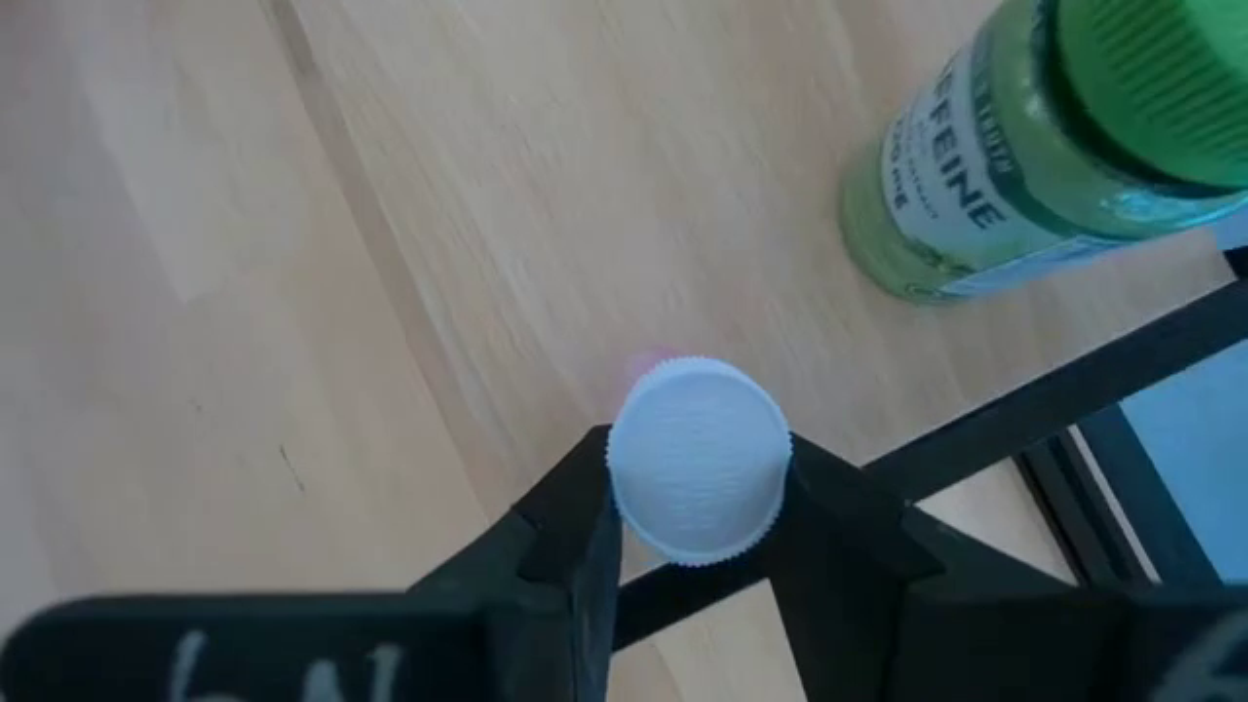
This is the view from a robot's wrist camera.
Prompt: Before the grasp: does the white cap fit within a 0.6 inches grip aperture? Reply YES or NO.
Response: NO

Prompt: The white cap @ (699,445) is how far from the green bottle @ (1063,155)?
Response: roughly 2.6 inches

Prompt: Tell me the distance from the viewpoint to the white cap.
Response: roughly 3.4 inches

